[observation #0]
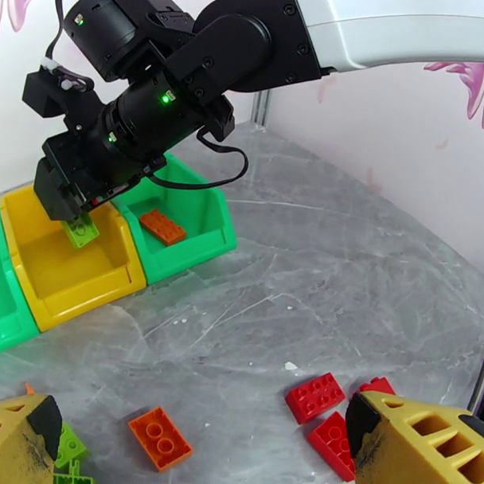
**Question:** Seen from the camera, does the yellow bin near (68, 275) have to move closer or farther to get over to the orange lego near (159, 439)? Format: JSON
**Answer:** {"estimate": "closer"}

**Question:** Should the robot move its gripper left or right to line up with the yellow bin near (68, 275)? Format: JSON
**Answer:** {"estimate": "left"}

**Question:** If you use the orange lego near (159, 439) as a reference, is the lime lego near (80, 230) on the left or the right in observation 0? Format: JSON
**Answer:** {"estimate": "left"}

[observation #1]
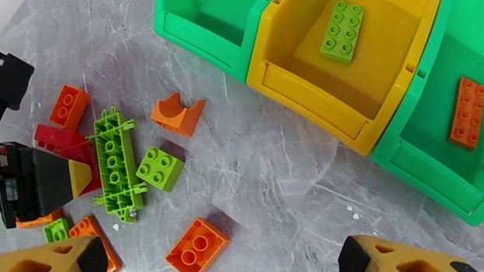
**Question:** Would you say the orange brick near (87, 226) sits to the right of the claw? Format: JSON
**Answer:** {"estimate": false}

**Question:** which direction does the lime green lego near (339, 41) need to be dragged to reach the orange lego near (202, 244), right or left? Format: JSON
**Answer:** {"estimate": "left"}

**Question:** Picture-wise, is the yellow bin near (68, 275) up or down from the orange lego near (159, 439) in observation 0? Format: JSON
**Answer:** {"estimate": "up"}

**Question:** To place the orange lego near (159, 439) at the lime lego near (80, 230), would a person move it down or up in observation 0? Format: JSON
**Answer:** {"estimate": "up"}

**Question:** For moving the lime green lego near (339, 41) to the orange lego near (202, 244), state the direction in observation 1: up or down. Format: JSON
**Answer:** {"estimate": "down"}

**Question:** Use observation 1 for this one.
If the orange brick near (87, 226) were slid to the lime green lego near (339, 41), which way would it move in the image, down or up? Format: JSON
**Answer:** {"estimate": "up"}

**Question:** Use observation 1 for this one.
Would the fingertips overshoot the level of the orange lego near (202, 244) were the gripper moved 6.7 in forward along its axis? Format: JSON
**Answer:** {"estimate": true}

